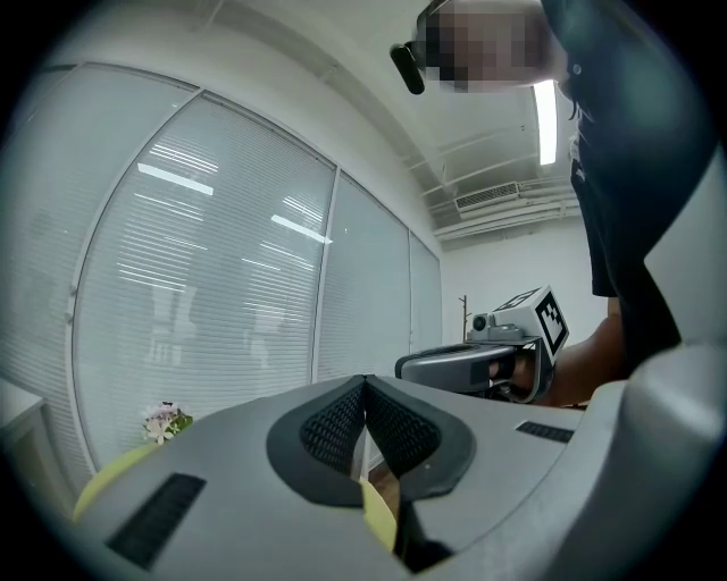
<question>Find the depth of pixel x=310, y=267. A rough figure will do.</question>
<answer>0.91 meters.</answer>
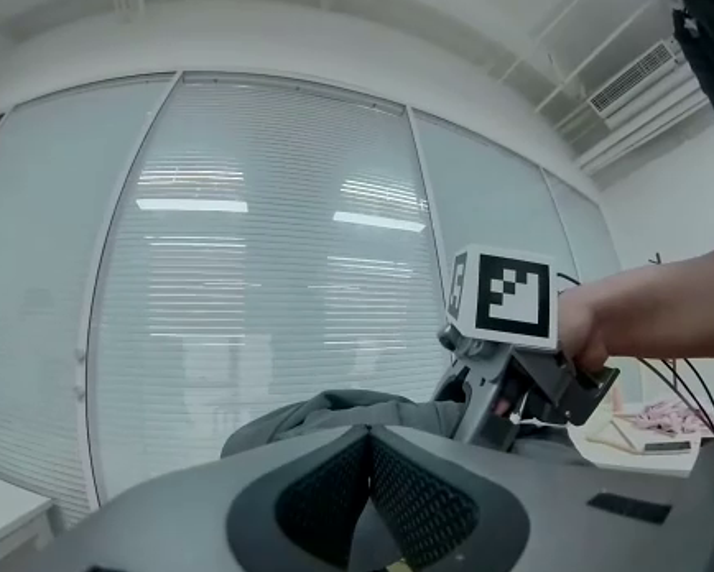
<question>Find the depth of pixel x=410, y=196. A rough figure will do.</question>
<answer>0.92 meters.</answer>
